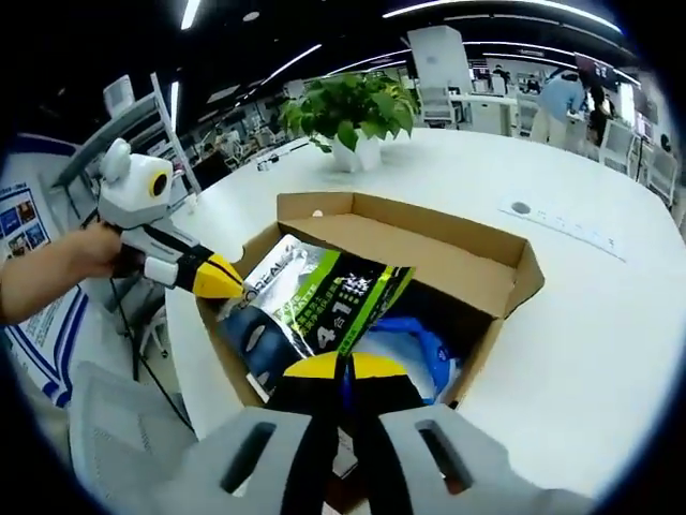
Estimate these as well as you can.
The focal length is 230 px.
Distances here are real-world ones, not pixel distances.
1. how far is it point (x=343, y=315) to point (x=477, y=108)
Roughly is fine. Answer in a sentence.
That's roughly 314 cm.
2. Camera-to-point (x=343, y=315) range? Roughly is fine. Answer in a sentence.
I'd estimate 15 cm.
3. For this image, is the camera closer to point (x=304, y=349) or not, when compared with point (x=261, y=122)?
Yes.
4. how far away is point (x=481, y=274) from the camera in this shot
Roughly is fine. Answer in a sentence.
Point (x=481, y=274) sits about 19 cm away.
